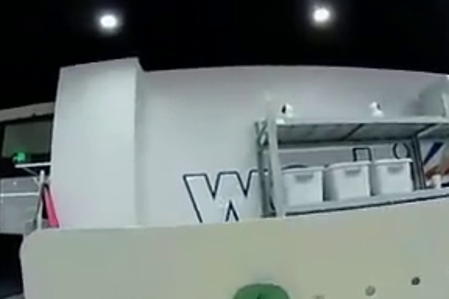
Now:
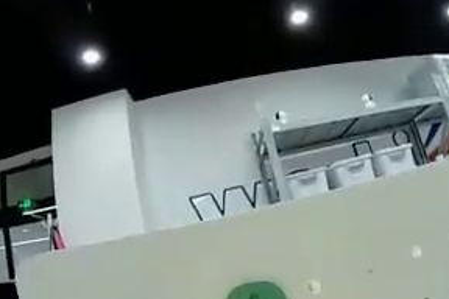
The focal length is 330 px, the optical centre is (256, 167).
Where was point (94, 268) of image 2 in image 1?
[106, 252]
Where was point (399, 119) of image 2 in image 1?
[403, 132]
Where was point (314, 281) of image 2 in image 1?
[320, 296]
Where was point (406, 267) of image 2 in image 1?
[404, 292]
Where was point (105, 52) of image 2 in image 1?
[122, 18]
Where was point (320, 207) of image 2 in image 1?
[329, 226]
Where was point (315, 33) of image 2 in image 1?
[334, 34]
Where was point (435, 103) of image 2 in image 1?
[441, 123]
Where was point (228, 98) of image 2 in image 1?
[237, 83]
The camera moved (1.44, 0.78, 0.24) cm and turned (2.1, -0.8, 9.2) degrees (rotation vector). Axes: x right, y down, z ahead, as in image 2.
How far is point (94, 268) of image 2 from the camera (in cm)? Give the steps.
Match in image 1: (106, 252)
Lens distortion: too large to triangulate
Depth by eye ≈ 12.8 cm
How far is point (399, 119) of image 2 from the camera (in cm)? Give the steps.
Match in image 1: (403, 132)
Lens distortion: too large to triangulate
Depth by eye ≈ 264.6 cm
